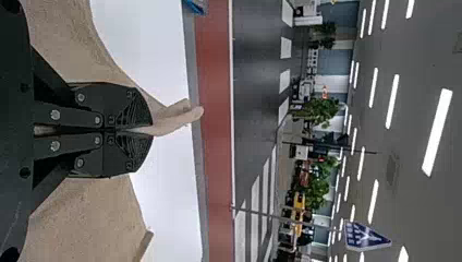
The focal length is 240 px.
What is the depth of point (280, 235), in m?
8.100
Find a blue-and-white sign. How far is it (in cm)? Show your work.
Location: (364, 240)
Edge pixels: (345, 236), (383, 236)
Apparent span = 383 − 345 = 38 px
Actual span ≈ 43.6 cm
Depth = focal length × actual span ÷ apparent span = 240 × 43.6 ÷ 38 = 275.4 cm
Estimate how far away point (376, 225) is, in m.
5.686
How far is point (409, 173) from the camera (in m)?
4.149
